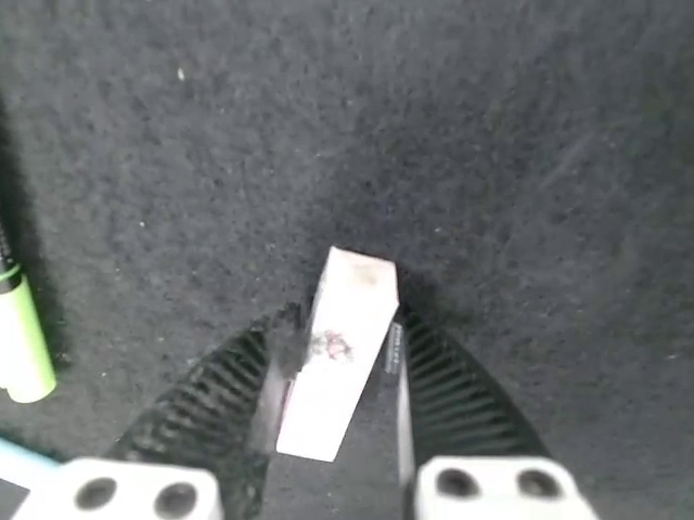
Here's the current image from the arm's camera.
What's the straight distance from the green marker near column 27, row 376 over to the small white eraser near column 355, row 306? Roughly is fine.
10 cm.
